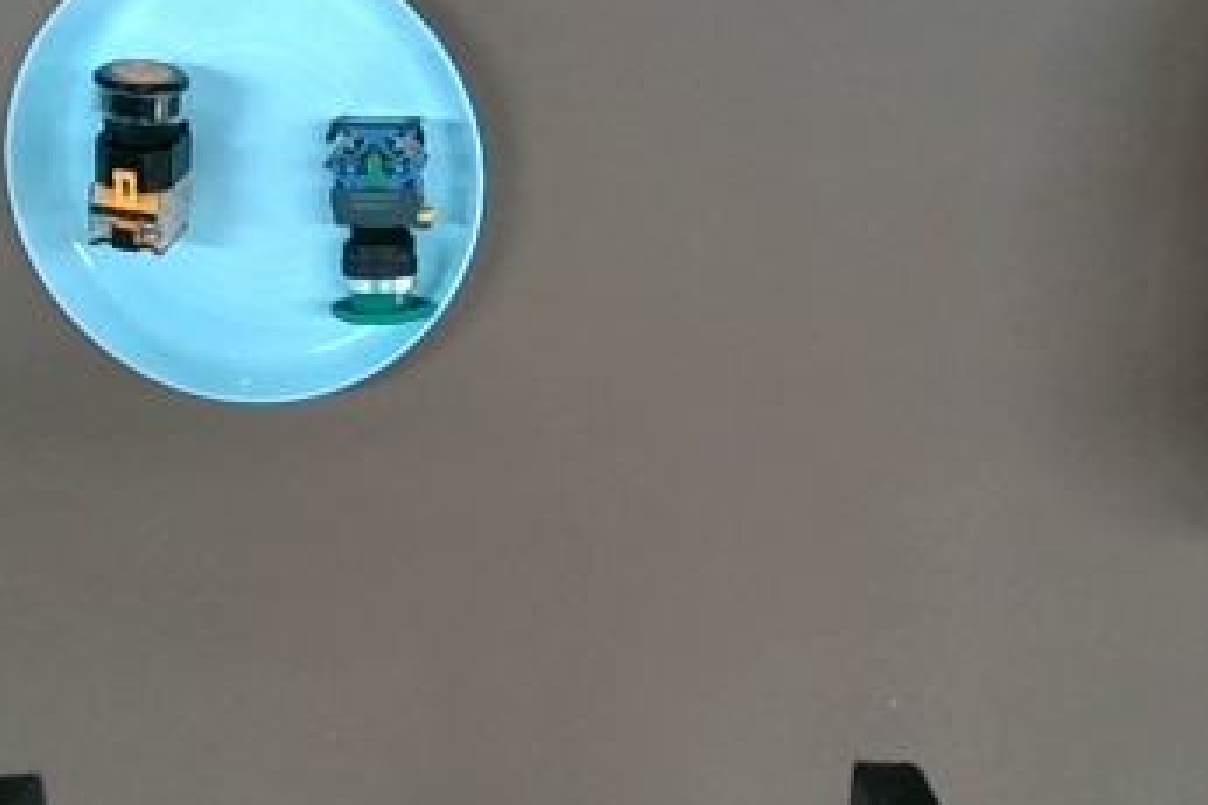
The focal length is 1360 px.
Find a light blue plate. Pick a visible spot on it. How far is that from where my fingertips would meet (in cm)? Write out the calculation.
Where the fingertips would meet: pixel (458, 794), depth ≈ 16.4 cm
Light blue plate: pixel (288, 36), depth ≈ 52.2 cm
Ahead = object depth − fingertip depth = 52.2 − 16.4 = 35.8 cm
Right of the fingertips ≈ -8.8 cm
Down from the fingertips ≈ -15.6 cm
Distance = √(ahead² + right² + down²) = √(35.8² + (-8.8)² + (-15.6)²) = 40.0 cm
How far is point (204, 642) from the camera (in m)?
0.594
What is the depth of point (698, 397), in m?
0.556
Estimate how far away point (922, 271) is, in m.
0.539
